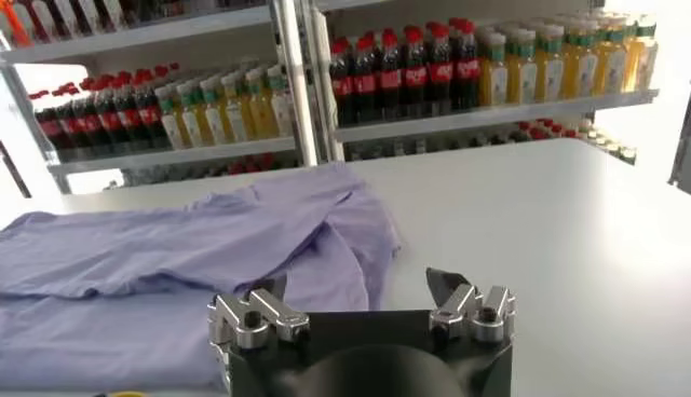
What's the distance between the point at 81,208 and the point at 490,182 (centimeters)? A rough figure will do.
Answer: I get 62 cm.
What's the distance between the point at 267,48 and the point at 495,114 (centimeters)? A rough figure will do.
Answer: I get 84 cm.
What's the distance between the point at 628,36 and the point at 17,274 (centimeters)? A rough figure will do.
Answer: I get 130 cm.
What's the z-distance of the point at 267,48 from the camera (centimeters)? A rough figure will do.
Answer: 131 cm.
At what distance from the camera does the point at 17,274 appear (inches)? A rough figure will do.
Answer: About 16 in from the camera.
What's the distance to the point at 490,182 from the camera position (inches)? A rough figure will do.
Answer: About 17 in from the camera.
